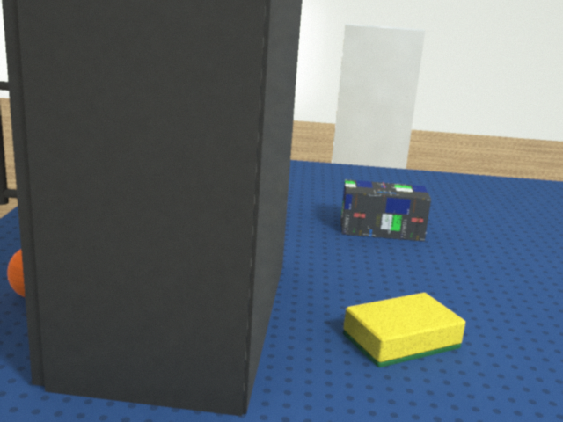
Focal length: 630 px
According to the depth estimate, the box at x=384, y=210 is 0.987 m from the camera.
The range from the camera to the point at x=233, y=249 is 0.519 m.
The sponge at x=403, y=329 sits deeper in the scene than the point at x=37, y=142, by 0.166 m.
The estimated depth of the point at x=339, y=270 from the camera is 0.880 m.
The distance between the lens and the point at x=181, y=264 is 0.529 m.
